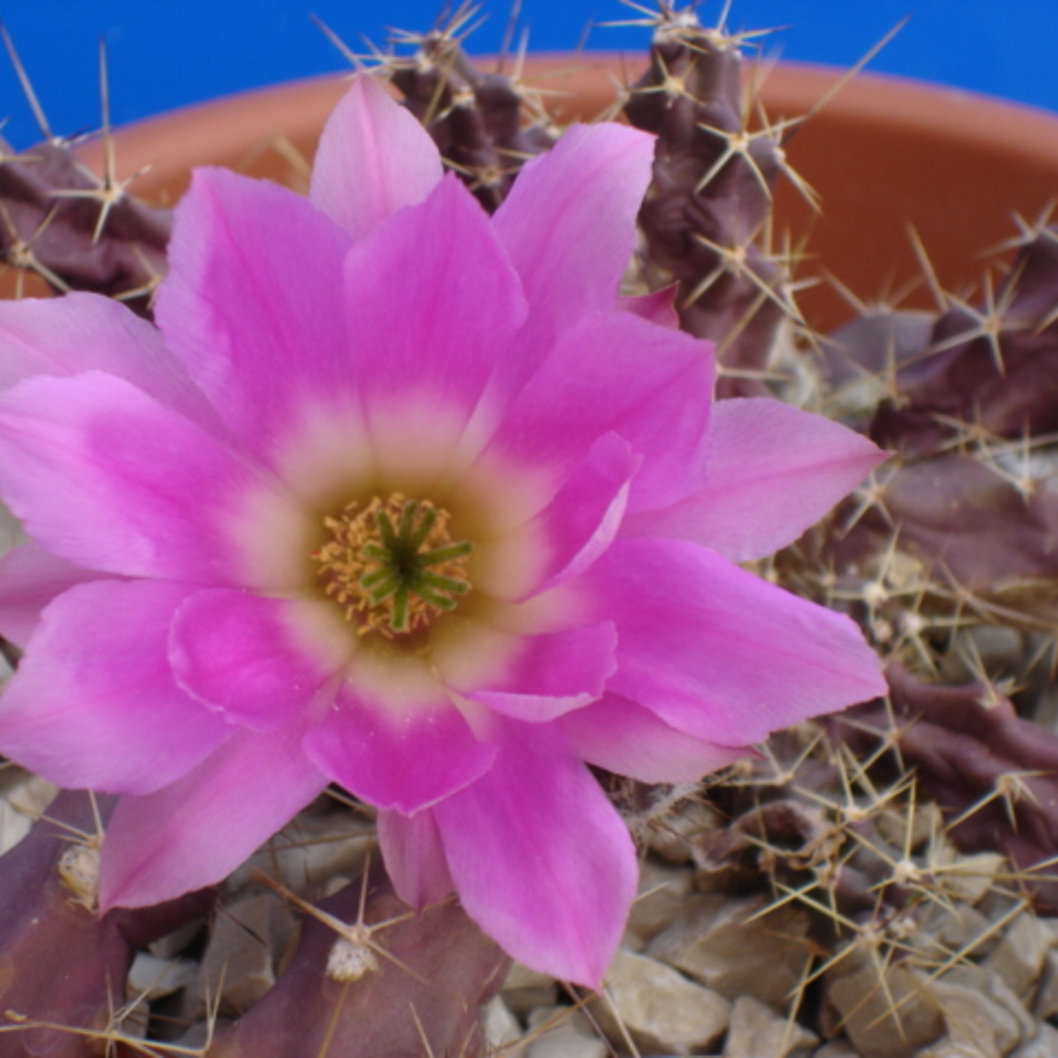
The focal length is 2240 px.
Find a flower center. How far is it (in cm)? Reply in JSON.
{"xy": [393, 565], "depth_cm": 18.8}
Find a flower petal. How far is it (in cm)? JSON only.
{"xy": [115, 479], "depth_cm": 17.2}
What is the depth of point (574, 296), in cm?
18.0
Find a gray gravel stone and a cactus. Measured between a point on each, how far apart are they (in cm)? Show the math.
Gray gravel stone: at (737, 946), depth ≈ 22.3 cm
Cactus: at (29, 199), depth ≈ 21.6 cm
Gap across the image ≈ 10.1 cm
Depth gap = 22.3 − 21.6 = 0.7 cm
Total distance = √(gap across the image² + depth gap²) = √(10.1² + 0.7²) = 10.1 cm
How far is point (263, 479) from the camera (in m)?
0.19
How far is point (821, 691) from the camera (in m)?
0.17
